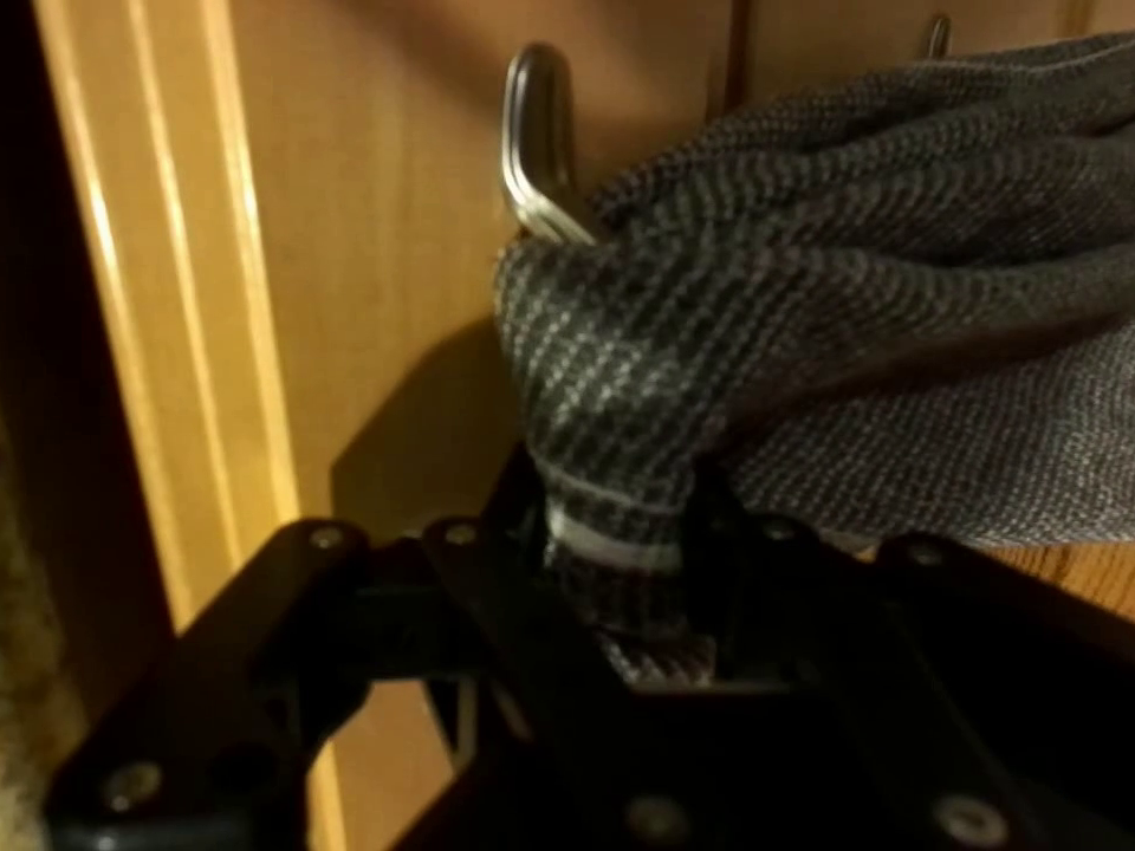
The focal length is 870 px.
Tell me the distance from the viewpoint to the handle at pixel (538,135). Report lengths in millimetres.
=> From where the picture was taken, the handle at pixel (538,135) is about 146 mm away.
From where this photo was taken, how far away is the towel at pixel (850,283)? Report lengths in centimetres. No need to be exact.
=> In camera coordinates, the towel at pixel (850,283) has a depth of 14 cm.
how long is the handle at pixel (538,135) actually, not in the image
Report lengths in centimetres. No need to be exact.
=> The estimate for the length of the handle at pixel (538,135) is 3 cm.
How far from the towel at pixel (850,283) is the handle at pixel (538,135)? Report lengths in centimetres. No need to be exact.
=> The estimated distance from the towel at pixel (850,283) to the handle at pixel (538,135) is 6 cm.
